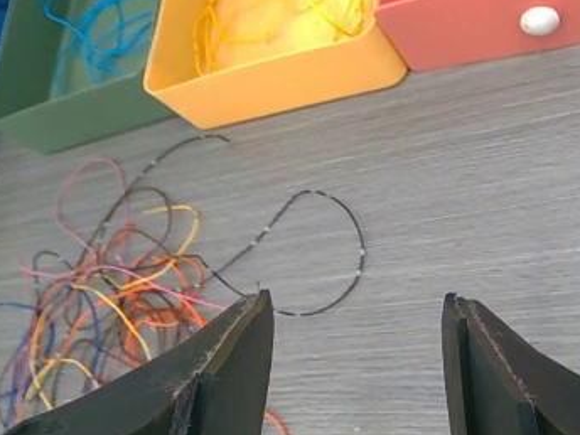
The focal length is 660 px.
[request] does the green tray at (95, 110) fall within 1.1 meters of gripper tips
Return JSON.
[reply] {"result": true}
